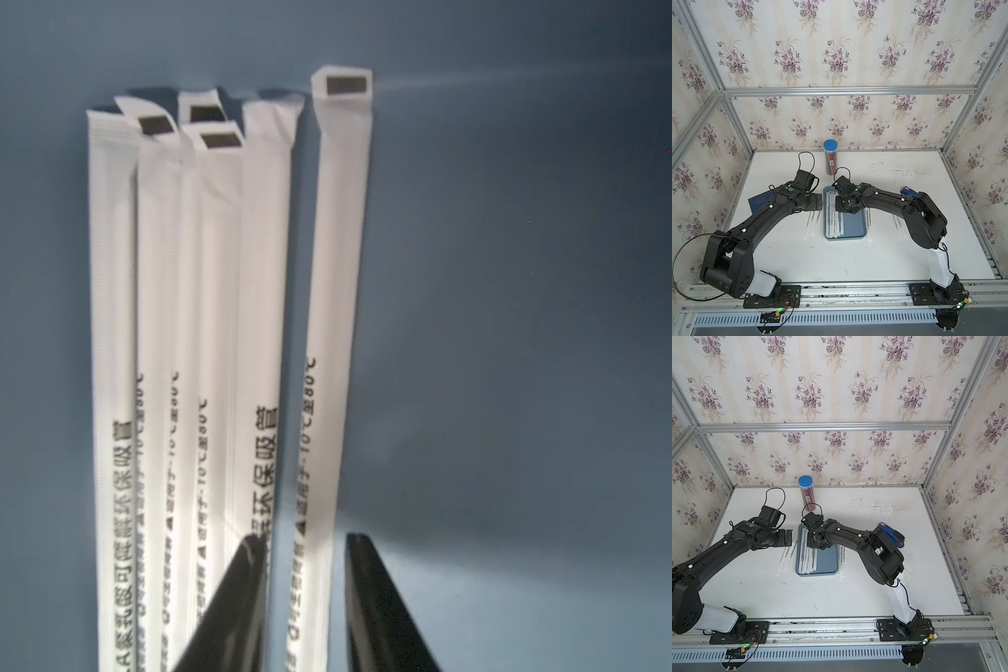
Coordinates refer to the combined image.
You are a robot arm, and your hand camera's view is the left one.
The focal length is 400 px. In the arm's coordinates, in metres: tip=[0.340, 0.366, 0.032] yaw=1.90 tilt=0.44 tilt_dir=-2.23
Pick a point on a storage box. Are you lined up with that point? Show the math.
Storage box: at (588, 285)
Where the gripper would land: (309, 522)
Gap right in the image ≈ 0.063 m
Gap up in the image ≈ 0.062 m
Image right, in the arm's axes = (cos(yaw), sin(yaw)) = (cos(1.90), sin(1.90)) = (-0.323, 0.946)
Image up, in the arm's axes = (-sin(yaw), cos(yaw)) = (-0.946, -0.323)
Move = gap right × image right + gap up × image up = 0.063 × (-0.323, 0.946) + 0.062 × (-0.946, -0.323) = (-0.079, 0.040) m
Target = tip + move = (0.340, 0.366) + (-0.079, 0.040) = (0.261, 0.406) m
Length of the move = √((-0.079)² + 0.040²) = 0.089 m
Lined up (within 0.02 m)? 0.089 ≥ 0.02, so no
